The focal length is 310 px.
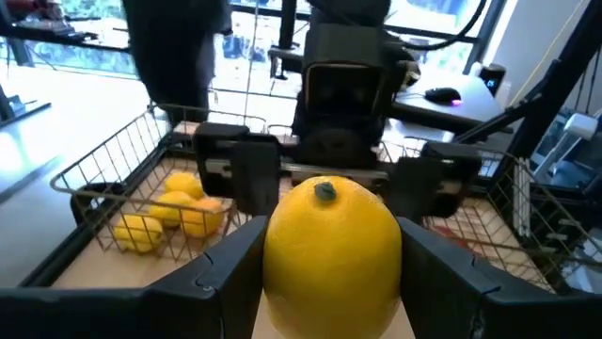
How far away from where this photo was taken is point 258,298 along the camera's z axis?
0.288 feet

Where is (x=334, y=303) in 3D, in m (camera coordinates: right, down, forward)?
(0.008, 0.034, 0.080)

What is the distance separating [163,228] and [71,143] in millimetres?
2305

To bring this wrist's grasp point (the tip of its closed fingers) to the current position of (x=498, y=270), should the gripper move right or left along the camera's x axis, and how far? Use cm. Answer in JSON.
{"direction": "right", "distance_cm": 3.3}

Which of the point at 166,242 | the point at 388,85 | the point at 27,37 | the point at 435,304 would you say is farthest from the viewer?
the point at 27,37

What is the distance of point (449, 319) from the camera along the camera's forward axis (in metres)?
0.068

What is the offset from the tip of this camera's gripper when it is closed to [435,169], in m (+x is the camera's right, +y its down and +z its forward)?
(0.067, -0.021, 0.067)

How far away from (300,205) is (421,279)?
0.124ft

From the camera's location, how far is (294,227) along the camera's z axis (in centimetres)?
8.4

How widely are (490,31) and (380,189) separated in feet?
10.661

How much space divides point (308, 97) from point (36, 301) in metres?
0.175

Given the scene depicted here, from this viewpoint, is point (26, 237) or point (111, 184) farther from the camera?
point (26, 237)

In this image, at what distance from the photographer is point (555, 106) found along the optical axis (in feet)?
1.747

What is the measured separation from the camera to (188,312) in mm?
46

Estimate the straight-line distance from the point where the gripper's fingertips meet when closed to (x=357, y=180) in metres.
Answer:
0.099

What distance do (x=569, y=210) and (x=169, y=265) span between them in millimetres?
785

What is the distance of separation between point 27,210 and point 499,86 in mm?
2527

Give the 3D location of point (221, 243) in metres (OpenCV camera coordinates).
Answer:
(-0.021, 0.018, 0.079)

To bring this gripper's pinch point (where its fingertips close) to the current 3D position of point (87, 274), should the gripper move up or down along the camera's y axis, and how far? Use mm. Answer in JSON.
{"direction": "down", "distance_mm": 112}

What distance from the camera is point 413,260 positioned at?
3.31 inches

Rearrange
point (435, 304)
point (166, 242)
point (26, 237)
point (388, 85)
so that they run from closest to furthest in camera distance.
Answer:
1. point (435, 304)
2. point (388, 85)
3. point (166, 242)
4. point (26, 237)

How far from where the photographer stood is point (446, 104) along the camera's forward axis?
3.113 feet

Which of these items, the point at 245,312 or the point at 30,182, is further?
the point at 30,182

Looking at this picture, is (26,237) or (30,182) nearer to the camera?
(26,237)

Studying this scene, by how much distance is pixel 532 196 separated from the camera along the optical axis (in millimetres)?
591

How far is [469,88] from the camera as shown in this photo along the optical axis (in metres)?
1.127

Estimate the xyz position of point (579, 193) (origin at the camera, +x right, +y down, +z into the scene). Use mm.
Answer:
(612, 47, 667)
